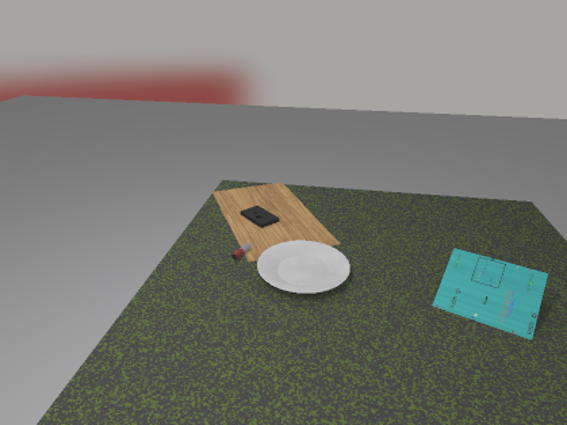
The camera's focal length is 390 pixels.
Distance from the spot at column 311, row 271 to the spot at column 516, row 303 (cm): 35.0 cm
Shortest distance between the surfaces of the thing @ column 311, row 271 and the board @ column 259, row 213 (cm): 10.4 cm
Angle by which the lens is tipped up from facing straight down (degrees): 63°
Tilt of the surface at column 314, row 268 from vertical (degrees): 90°
